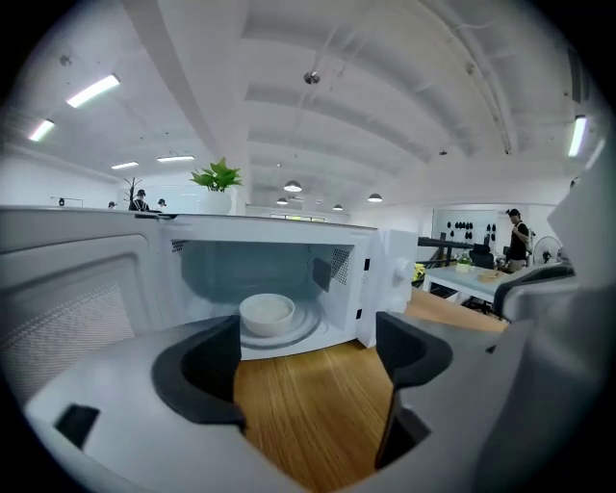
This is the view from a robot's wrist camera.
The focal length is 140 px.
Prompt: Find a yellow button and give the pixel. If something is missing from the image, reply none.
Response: none

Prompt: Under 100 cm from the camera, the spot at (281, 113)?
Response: No.

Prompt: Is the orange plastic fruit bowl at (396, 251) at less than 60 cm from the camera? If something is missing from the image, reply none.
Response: none

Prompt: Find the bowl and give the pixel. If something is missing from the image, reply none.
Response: (267, 312)

